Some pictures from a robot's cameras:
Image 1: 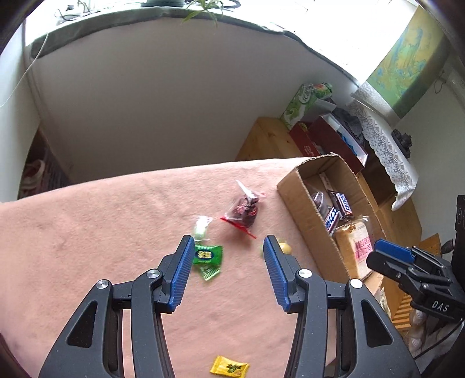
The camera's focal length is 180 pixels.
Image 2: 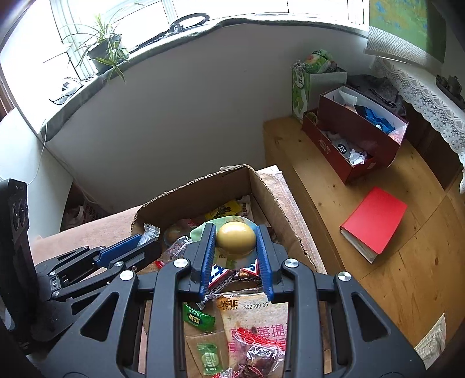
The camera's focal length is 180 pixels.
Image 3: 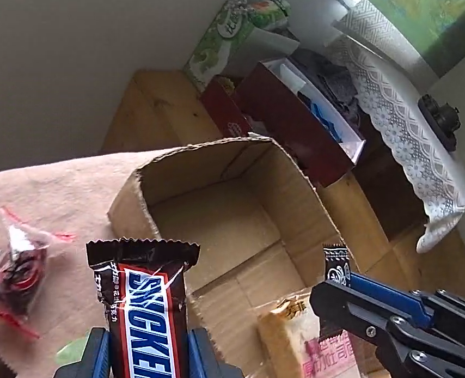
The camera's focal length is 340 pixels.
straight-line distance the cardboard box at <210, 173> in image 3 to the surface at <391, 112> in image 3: 37 inches.
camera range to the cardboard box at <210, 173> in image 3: 12 inches.
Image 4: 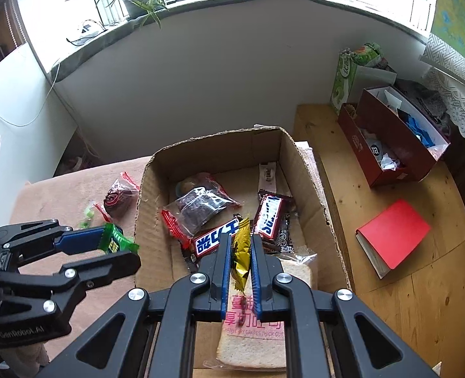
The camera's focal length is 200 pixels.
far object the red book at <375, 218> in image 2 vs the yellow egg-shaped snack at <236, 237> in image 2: The red book.
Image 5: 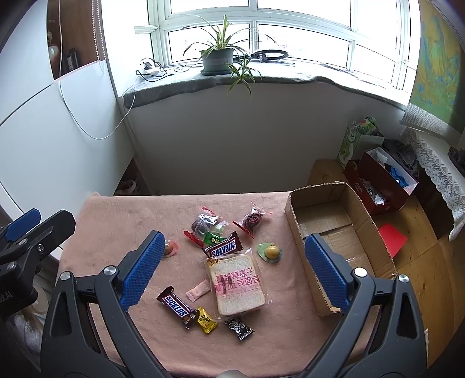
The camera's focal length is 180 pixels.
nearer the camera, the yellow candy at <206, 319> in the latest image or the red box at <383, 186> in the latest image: The yellow candy.
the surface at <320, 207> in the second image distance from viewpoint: 19 inches.
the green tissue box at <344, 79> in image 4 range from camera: 21 inches.
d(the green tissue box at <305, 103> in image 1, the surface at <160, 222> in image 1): 32 inches.
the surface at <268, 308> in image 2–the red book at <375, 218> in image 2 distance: 18 inches.
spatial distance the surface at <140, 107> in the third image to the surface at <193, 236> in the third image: 24 inches.
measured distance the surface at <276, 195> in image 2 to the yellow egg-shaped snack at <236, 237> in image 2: 6 inches.
